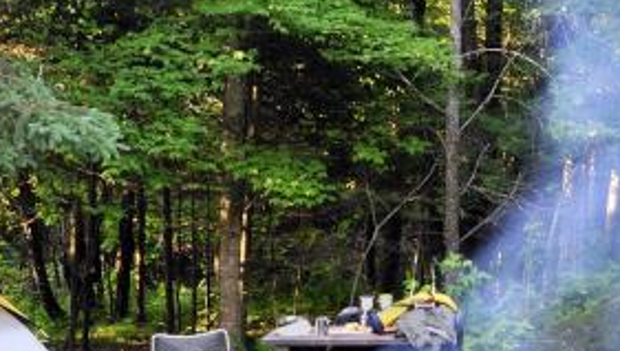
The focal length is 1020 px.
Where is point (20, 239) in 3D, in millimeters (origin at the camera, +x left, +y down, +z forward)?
(5023, 1120, 17791)

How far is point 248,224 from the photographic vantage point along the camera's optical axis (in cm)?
1260

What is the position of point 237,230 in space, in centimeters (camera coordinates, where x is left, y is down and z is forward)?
(79, 60, 1108)

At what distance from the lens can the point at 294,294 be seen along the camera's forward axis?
14597 mm

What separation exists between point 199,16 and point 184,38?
1.22 ft

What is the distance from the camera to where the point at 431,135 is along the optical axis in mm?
12176

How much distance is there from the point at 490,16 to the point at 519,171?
2294 millimetres

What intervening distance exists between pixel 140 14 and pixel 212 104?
155 centimetres

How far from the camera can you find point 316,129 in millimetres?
11534

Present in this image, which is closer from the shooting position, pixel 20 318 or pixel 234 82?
pixel 20 318

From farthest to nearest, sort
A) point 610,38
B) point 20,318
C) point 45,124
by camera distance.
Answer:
1. point 610,38
2. point 20,318
3. point 45,124

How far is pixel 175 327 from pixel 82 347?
4.44 feet

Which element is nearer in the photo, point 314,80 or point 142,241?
point 314,80

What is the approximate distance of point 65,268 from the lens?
18622mm

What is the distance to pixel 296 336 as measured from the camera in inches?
290

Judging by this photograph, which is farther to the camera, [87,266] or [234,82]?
[87,266]

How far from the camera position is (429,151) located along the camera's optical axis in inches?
482

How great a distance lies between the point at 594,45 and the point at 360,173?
3.17m

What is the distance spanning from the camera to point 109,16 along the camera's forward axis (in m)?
11.1

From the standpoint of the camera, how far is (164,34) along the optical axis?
9.93 metres

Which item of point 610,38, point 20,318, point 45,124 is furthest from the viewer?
point 610,38

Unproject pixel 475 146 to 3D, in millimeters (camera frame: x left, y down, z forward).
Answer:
(-1963, -338, 12005)

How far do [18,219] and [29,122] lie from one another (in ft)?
32.0
